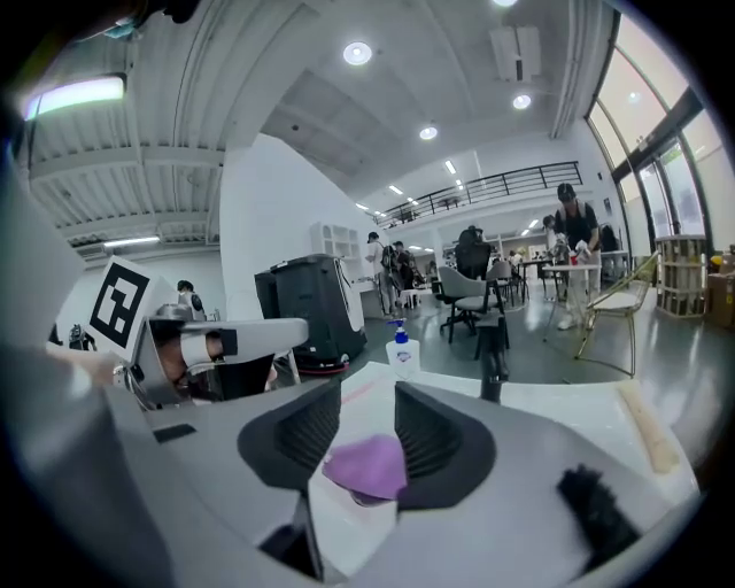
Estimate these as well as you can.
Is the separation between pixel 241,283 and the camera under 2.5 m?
yep
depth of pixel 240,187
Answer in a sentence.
Pixel 240,187 lies at roughly 1.3 m from the camera.
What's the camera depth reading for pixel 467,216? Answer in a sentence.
The camera sees pixel 467,216 at a depth of 4.7 m.
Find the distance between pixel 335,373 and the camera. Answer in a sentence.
Along the camera's viewing axis, pixel 335,373 is 1.4 m out.
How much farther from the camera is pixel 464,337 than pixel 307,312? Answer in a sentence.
Taking pixel 307,312 as the reference, pixel 464,337 is farther away by 0.3 m.
